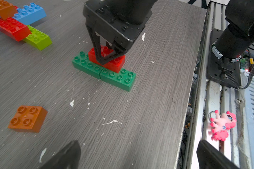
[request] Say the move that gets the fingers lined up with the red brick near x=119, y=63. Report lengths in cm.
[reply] left by 3.2; up by 0.8
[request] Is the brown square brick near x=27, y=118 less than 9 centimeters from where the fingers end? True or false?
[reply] False
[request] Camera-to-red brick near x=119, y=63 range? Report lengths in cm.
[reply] 23.0
